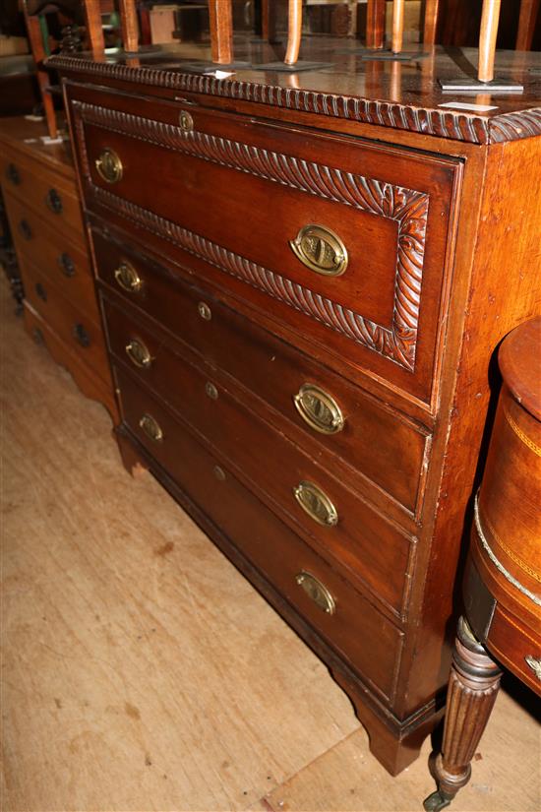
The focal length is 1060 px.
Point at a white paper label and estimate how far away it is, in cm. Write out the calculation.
Pixel: (468, 106)
Edges: (438, 104), (497, 108)
Size in pixels = sqrt((497 - 438)**2 + (108 - 104)**2) = 59 px
Actual size ~ 8.4 cm
Depth = focal length * actual size / size in pixels = 1060 * 8.4 / 59 = 150.9 cm
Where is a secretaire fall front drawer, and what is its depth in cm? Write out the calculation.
Pixel: (284, 221)
Edges: (75, 118), (441, 298)
Size in pixels = sqrt((441 - 75)**2 + (298 - 118)**2) = 408 px
Actual size ~ 70.6 cm
Depth = focal length * actual size / size in pixels = 1060 * 70.6 / 408 = 183.4 cm
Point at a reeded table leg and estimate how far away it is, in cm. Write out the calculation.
Pixel: (463, 716)
Edges: (442, 808), (465, 621)
Size in pixels = sqrt((465 - 442)**2 + (808 - 621)**2) = 188 px
Actual size ~ 34.2 cm
Depth = focal length * actual size / size in pixels = 1060 * 34.2 / 188 = 192.8 cm
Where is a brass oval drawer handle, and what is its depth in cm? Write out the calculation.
Pixel: (321, 250)
Edges: (298, 233), (345, 268)
Size in pixels = sqrt((345 - 298)**2 + (268 - 233)**2) = 59 px
Actual size ~ 9.8 cm
Depth = focal length * actual size / size in pixels = 1060 * 9.8 / 59 = 176.1 cm
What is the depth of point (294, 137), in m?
1.745
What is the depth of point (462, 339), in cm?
160.8
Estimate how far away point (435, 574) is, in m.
1.883
